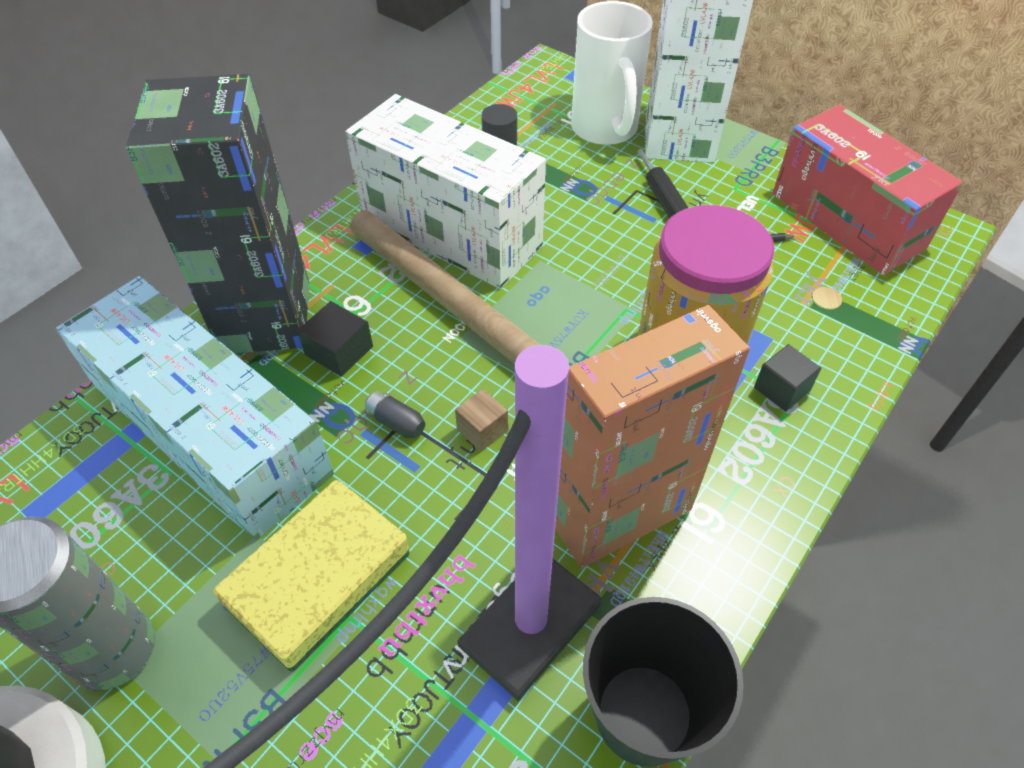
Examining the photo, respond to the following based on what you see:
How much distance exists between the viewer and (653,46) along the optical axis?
1.00 meters

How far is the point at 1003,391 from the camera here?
1.72 meters

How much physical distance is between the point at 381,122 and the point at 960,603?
4.336 ft

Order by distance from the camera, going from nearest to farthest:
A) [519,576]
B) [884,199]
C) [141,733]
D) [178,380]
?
[519,576], [141,733], [178,380], [884,199]

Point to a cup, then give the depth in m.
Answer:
[661,681], 0.503 m

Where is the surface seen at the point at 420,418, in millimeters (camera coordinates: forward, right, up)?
(607, -68, -26)

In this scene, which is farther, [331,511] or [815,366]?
[815,366]

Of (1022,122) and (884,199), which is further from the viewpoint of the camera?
(1022,122)

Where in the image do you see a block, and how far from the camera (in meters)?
[335, 338], 0.636 meters

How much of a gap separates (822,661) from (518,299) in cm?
101.0

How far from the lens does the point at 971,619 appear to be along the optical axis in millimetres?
1421

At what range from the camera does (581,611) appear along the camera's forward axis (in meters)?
0.52

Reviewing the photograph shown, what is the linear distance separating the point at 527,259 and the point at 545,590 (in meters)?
0.35

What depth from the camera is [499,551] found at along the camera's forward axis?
56.1 cm

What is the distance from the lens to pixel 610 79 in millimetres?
776

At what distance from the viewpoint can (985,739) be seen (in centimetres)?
130.1

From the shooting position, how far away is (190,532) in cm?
57.0

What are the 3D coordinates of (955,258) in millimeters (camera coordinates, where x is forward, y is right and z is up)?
(733, 400, 113)

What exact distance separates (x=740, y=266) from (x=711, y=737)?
0.976 ft
